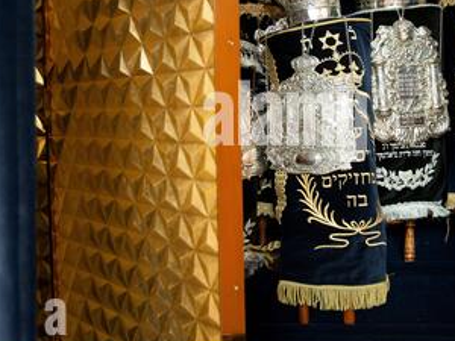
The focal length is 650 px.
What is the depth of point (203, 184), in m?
1.31
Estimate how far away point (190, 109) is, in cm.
132.3
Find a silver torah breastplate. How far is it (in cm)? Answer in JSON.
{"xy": [249, 114], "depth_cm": 202.5}
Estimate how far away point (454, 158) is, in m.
1.99
